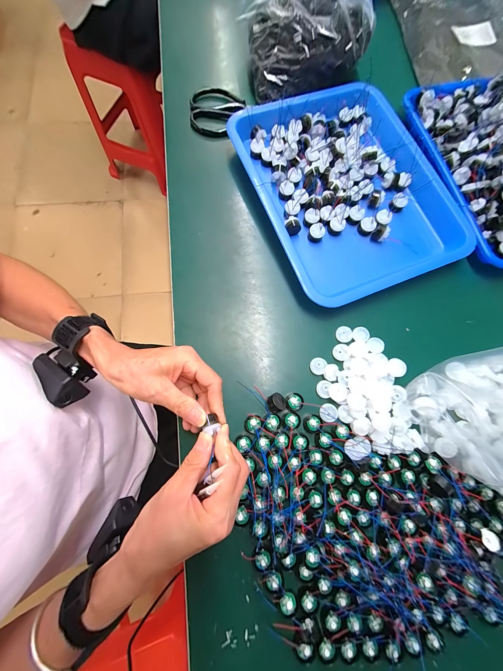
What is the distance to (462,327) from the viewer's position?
0.339m

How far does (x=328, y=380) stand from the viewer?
0.299m

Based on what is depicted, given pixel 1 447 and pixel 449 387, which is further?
pixel 449 387

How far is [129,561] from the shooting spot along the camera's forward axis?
0.610 ft

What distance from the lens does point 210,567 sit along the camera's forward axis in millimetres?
258

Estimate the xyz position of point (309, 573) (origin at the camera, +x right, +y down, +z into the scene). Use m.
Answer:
(0.061, 0.247, 0.251)

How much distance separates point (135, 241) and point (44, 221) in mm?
457

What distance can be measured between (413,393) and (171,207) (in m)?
0.415

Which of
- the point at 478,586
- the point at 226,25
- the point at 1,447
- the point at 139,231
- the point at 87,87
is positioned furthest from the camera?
the point at 139,231

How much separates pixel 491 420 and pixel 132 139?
1.905 metres

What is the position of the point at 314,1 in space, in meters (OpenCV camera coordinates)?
(0.095, -0.501, 0.363)

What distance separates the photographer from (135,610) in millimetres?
542

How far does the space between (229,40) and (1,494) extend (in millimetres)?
724

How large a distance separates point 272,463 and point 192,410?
11.5cm

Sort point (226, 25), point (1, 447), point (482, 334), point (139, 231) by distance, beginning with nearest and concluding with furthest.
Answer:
point (1, 447) < point (482, 334) < point (226, 25) < point (139, 231)

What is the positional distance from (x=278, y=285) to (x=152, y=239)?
1091 mm

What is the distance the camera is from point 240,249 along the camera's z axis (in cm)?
34.3

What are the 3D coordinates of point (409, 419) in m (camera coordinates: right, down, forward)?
(0.185, 0.098, 0.283)

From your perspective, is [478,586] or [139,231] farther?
[139,231]

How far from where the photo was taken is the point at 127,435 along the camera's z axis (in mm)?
364

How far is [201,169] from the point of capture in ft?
1.254

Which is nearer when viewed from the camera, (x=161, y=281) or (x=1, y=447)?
(x=1, y=447)

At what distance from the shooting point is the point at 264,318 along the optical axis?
322 mm
